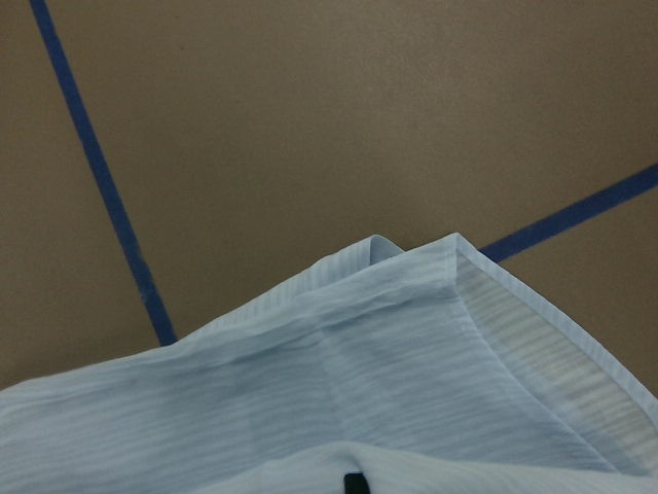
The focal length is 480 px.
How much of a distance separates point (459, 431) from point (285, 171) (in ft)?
0.509

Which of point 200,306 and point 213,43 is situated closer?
point 200,306

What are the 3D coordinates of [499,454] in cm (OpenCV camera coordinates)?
(7.7, 9.5, 21.7)

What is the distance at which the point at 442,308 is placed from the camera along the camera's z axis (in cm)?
22.8

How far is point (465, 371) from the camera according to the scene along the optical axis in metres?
0.224

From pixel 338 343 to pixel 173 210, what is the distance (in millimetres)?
116

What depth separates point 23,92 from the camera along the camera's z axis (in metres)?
0.291

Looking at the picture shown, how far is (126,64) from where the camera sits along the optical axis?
0.926 feet

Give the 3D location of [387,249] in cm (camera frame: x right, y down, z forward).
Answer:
(2.8, 0.2, 23.3)

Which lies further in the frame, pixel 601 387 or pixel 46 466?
pixel 46 466

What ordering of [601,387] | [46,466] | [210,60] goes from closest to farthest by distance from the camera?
1. [601,387]
2. [46,466]
3. [210,60]

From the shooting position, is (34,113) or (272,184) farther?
(34,113)

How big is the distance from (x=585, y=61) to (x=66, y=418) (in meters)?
0.317

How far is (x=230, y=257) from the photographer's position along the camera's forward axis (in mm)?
251

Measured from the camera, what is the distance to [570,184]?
22.9 centimetres

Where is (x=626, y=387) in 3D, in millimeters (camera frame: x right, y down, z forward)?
(132, 63, 212)

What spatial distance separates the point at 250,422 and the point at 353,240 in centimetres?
10.4

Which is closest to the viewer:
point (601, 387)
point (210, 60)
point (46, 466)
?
point (601, 387)

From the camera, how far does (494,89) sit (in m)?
0.240

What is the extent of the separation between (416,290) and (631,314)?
97 mm

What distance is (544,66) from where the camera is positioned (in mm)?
240

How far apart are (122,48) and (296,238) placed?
0.160m

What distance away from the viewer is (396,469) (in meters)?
0.189
